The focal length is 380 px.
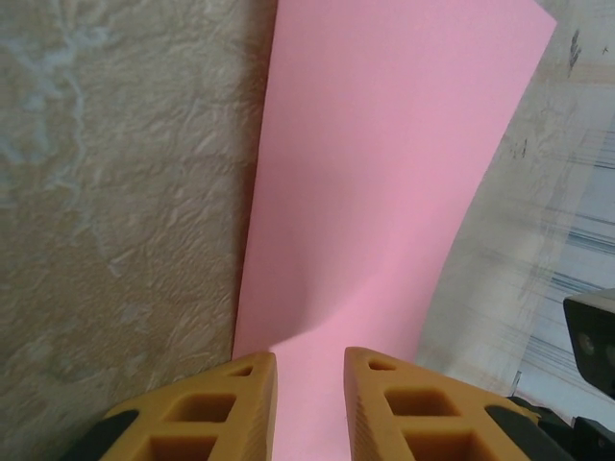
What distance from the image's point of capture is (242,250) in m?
0.076

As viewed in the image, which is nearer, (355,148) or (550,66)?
(355,148)

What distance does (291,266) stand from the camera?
3.45 inches

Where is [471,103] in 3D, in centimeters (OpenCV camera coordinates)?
(6.0, -4.4, 13.2)

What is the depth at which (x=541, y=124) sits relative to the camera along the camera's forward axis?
0.717ft

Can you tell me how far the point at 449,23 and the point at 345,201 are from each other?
0.059 metres

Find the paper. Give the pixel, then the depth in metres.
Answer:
[384, 173], 0.104 metres

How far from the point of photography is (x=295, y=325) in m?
0.096

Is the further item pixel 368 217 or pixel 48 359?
pixel 368 217

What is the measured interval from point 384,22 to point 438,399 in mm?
79

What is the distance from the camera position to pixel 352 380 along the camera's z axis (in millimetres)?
80

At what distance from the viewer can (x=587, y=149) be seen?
391mm

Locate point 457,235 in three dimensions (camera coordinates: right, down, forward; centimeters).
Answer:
(7.0, 0.3, 17.0)

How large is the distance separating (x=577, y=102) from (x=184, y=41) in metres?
0.320

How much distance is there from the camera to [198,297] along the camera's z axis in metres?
0.071

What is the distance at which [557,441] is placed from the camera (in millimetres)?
176

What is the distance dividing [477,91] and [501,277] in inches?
7.02

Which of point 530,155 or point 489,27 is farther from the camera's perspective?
point 530,155
